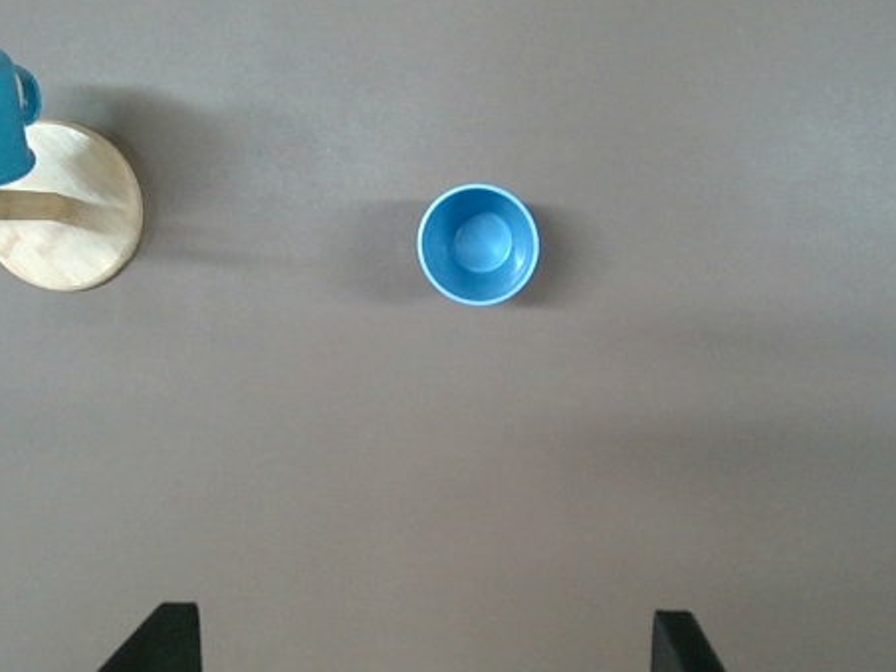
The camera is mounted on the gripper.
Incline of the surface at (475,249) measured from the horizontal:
2°
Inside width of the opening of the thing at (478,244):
3.0 inches
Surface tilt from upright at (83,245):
89°
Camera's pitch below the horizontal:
81°
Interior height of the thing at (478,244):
2.3 inches
